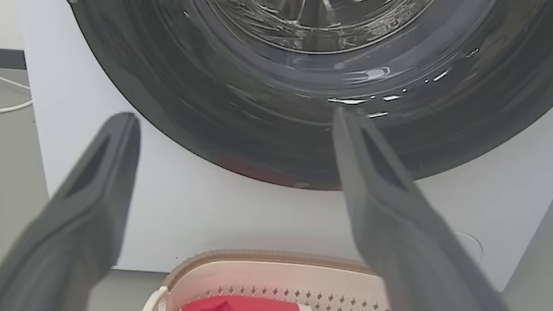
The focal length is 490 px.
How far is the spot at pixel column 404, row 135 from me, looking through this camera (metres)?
0.489
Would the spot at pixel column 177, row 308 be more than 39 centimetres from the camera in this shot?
yes
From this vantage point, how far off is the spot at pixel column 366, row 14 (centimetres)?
51.1
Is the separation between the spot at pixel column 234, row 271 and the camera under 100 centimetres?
yes
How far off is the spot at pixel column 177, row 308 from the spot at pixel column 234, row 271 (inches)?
2.9
